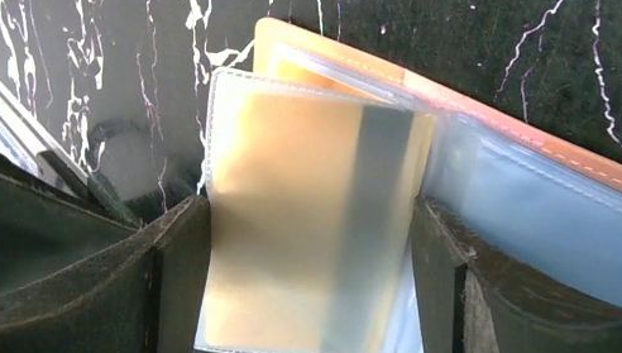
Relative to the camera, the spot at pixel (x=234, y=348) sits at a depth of 16.5 centimeters.
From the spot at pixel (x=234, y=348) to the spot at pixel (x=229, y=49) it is 10.5 centimeters.
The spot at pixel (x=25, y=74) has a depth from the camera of 39.8 centimeters.
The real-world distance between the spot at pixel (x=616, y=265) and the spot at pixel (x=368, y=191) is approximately 6.0 centimeters.
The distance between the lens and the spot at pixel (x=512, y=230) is 12.7 centimeters.
